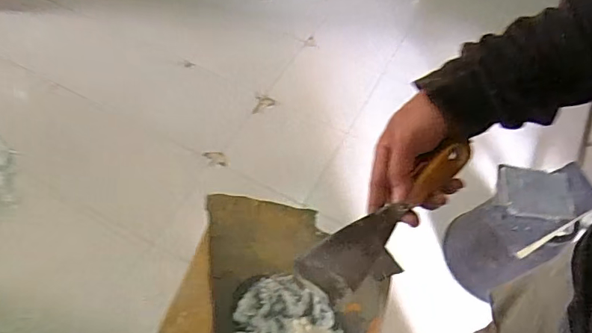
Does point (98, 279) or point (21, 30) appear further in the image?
point (21, 30)

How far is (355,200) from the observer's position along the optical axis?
145.6 centimetres

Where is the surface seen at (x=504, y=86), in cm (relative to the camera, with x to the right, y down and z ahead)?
(17.6, -6.7, 39.2)

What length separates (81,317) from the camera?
1.159 meters

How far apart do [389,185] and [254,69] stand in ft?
4.346

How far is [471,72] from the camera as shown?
39.8 centimetres

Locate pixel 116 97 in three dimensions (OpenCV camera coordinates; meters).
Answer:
(-0.645, -0.248, 1.660)

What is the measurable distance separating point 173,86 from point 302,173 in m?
0.585

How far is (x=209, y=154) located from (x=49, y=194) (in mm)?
471

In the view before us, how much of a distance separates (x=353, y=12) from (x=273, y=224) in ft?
4.847

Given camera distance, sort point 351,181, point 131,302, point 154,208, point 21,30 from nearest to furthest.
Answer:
1. point 131,302
2. point 154,208
3. point 351,181
4. point 21,30

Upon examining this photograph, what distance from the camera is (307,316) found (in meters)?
0.641

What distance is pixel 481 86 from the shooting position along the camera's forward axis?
0.397 m

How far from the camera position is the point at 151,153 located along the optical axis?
141.7 cm

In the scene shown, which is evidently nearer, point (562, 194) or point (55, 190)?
point (562, 194)

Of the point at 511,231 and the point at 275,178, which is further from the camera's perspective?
the point at 275,178

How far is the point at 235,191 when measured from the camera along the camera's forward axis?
140.3cm

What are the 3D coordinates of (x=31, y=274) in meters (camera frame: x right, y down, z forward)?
(-0.693, 0.283, 1.211)

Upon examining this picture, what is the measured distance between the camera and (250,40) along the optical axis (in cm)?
163.4

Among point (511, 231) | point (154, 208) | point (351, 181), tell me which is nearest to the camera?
point (511, 231)

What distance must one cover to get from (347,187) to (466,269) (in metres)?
0.435

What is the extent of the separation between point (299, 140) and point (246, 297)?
36.05 inches

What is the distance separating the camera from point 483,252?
1178 mm
